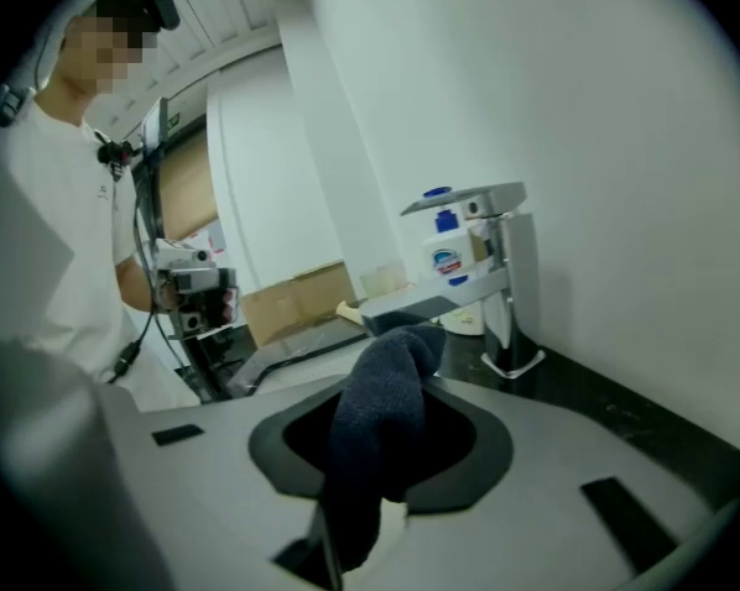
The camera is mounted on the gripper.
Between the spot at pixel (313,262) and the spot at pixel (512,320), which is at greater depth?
The spot at pixel (313,262).
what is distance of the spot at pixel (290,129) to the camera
79.9 centimeters.
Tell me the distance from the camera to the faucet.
12.0 centimeters.
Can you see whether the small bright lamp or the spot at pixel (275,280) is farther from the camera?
I don't see the small bright lamp anywhere in the frame.
